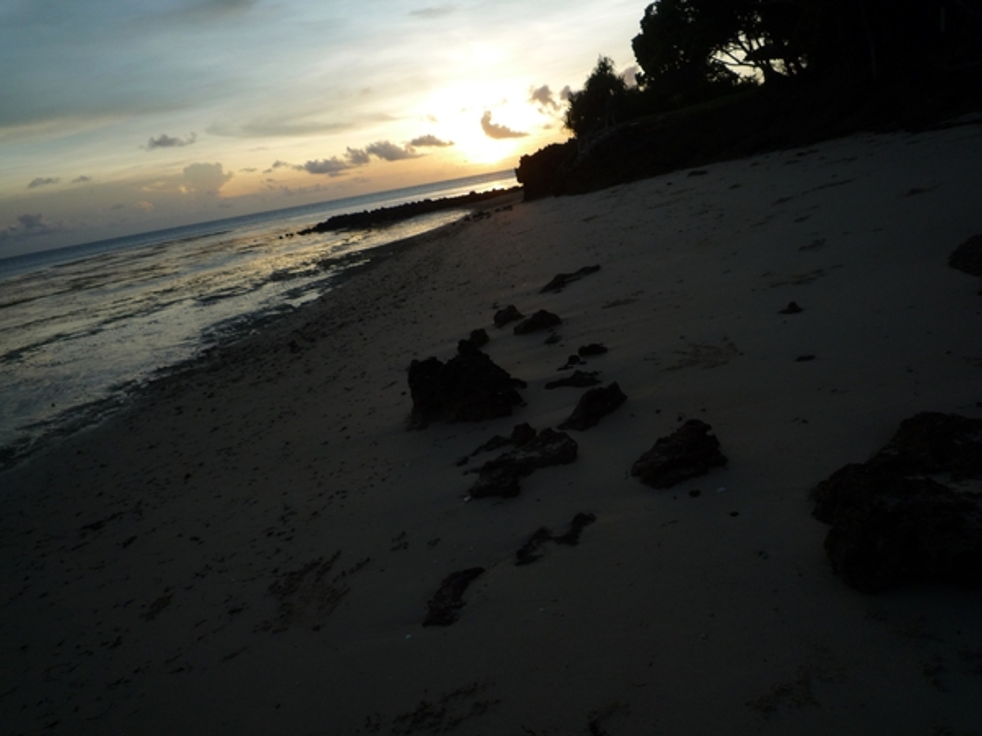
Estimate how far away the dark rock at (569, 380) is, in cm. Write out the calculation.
Edges: (545, 383), (601, 381)
Actual size ≈ 39.3 cm
Size in the image = √((601 − 545)² + (383 − 381)²) = 56 px
Focal length ≈ 710 px
Depth = focal length × actual size / size in the image = 710 × 39.3 / 56 = 498.3 cm
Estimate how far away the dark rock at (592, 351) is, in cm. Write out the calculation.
Edges: (577, 352), (608, 348)
Actual size ≈ 23.9 cm
Size in the image = √((608 − 577)² + (352 − 348)²) = 31 px
Depth = focal length × actual size / size in the image = 710 × 23.9 / 31 = 547.4 cm
